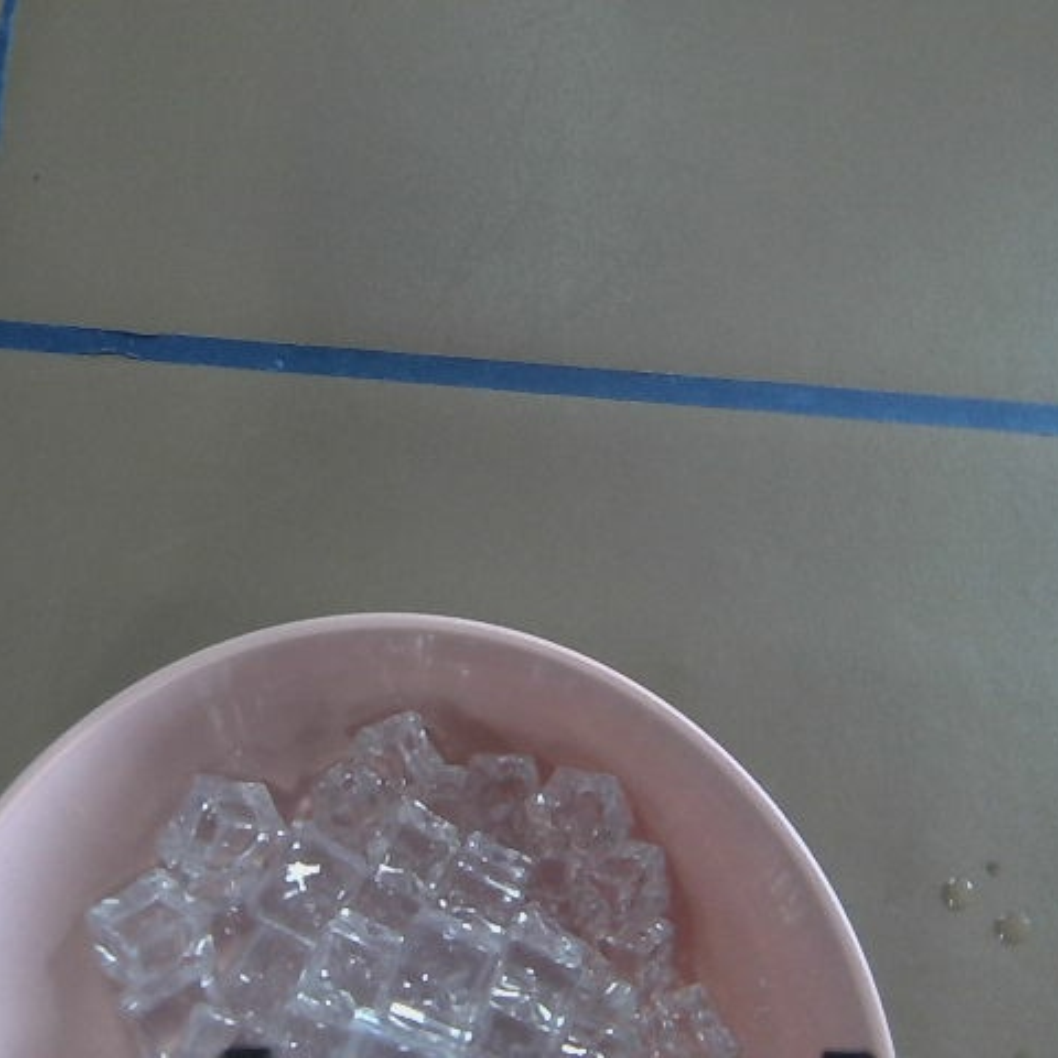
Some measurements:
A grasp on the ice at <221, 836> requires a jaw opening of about 2.7 centimetres.
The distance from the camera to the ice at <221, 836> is 27.0 centimetres.
